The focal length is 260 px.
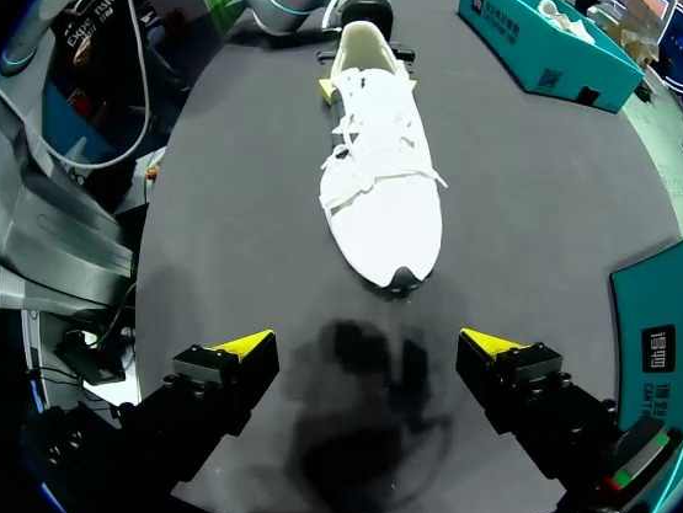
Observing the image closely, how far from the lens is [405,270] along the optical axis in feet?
0.615

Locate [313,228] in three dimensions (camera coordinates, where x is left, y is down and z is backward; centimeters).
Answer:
(3.0, -2.9, -26.9)

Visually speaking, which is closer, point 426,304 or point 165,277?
point 426,304

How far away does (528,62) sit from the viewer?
0.245m

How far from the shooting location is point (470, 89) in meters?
0.300

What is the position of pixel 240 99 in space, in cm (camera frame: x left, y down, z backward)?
(17.6, -25.8, -35.6)

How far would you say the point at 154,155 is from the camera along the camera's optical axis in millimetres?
656

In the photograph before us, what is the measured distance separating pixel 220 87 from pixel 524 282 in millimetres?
569

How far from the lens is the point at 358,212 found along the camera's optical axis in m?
0.203

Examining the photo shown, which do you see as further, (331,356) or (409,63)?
(409,63)

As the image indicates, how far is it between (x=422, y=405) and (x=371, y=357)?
6.9cm

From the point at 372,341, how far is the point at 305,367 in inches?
2.68

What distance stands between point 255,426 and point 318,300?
15.4cm

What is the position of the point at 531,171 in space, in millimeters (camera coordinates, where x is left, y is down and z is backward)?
(-235, -104, -250)

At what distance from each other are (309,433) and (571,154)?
1.602ft

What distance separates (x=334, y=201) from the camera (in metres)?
0.211

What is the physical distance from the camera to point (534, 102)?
0.280 metres

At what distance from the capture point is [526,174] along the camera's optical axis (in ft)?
0.822

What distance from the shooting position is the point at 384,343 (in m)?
0.227

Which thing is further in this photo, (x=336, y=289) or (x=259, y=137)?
(x=259, y=137)

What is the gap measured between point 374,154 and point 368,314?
141mm
